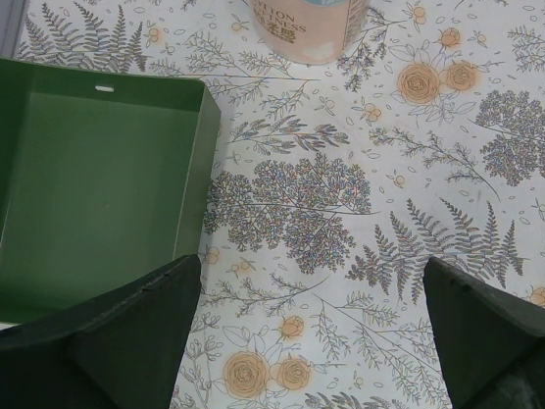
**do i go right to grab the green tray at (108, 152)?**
No.

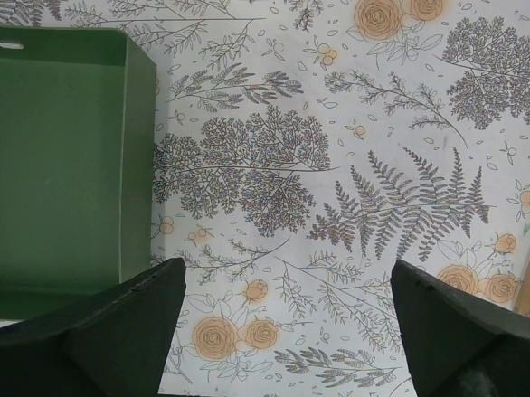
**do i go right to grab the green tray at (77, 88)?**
No.

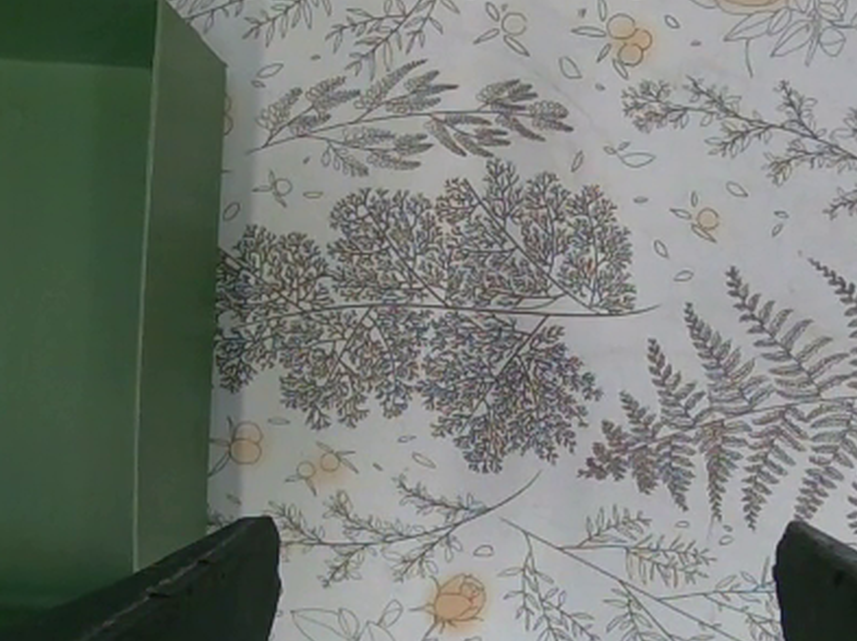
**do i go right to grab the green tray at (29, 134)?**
No.

